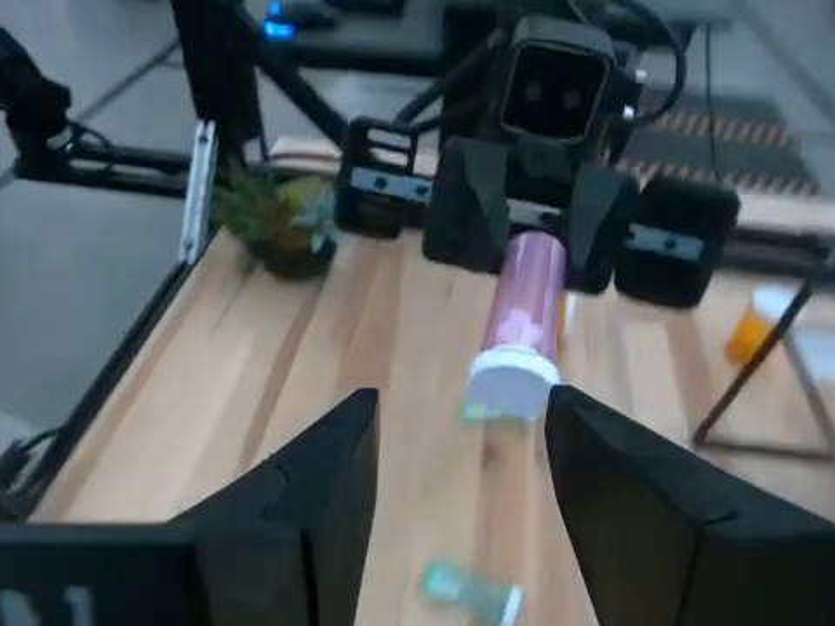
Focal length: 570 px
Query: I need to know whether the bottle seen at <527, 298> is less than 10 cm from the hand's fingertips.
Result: Yes.
